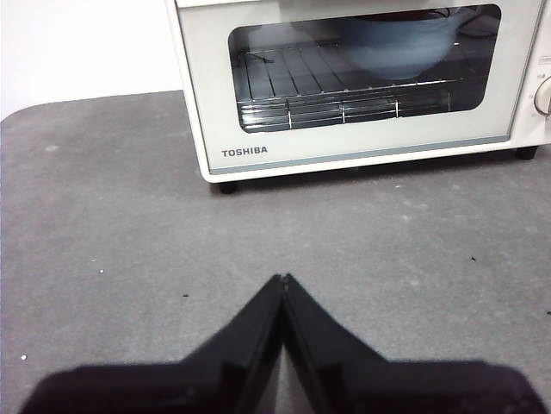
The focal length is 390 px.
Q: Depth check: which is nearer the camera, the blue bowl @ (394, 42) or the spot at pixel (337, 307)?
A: the spot at pixel (337, 307)
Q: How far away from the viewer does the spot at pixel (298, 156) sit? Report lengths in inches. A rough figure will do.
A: approx. 14 in
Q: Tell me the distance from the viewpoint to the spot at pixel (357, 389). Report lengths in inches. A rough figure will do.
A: approx. 2 in
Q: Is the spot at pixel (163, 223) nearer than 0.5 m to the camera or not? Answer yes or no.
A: yes
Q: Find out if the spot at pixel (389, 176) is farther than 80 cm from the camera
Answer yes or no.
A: no
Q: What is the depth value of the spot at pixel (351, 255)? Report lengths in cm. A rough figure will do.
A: approx. 31 cm
